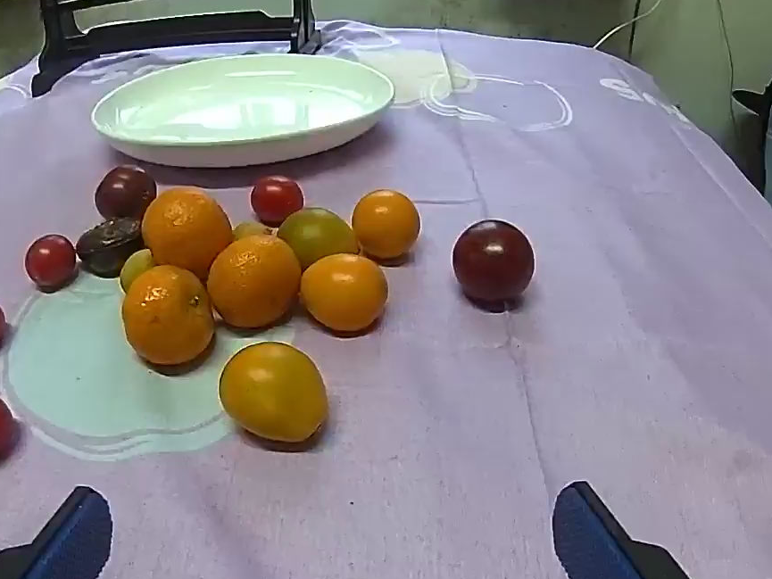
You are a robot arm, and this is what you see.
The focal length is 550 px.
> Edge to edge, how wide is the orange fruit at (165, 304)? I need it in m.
The breadth of the orange fruit at (165, 304) is about 0.039 m.
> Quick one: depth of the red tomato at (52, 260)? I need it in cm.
The camera is separated from the red tomato at (52, 260) by 27.8 cm.
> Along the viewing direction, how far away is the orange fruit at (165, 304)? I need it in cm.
The camera sees the orange fruit at (165, 304) at a depth of 22.4 cm.
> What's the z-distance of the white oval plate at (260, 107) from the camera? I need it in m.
In this image, the depth of the white oval plate at (260, 107) is roughly 0.475 m.
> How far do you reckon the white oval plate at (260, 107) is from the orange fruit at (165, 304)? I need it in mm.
From the white oval plate at (260, 107) to the orange fruit at (165, 304) it is 320 mm.
